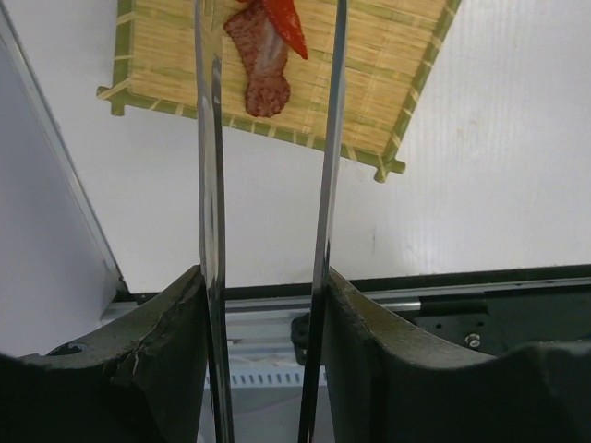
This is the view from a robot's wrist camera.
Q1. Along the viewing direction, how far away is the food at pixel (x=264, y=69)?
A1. 26.9 centimetres

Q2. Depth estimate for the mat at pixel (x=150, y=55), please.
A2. 26.6 centimetres

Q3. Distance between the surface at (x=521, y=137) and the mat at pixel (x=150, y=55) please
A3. 27.6 centimetres

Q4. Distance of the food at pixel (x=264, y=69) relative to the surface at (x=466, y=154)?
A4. 16.9 centimetres

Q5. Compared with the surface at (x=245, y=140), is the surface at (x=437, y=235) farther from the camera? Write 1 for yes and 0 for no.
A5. 1

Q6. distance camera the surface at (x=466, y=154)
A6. 31.9 centimetres

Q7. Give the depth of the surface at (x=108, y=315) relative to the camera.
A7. 43.8 centimetres

